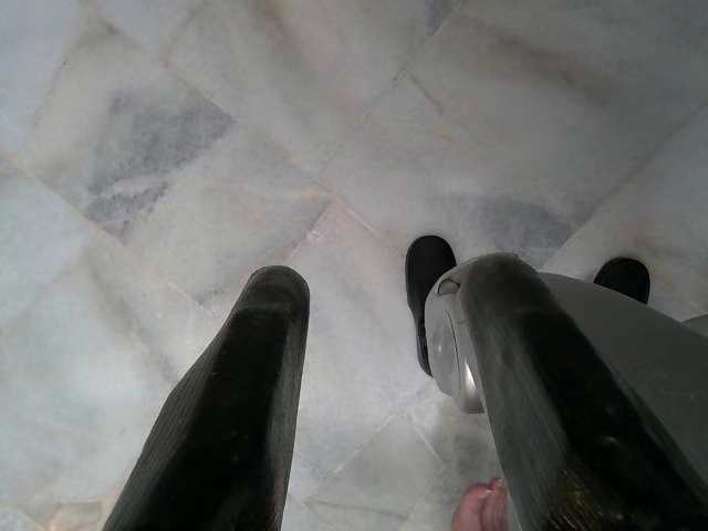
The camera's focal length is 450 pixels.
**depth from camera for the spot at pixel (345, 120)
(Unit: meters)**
0.622 m, roughly.

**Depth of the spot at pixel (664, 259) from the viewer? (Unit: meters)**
The spot at pixel (664, 259) sits about 0.607 m away.

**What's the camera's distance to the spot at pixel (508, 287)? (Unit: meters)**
0.085 m, roughly.

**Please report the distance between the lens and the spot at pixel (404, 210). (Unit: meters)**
I'd estimate 0.625 m.

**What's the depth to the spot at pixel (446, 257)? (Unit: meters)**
Depth: 0.608 m.

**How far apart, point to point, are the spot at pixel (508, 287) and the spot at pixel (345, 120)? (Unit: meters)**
Somewhere around 0.575 m.

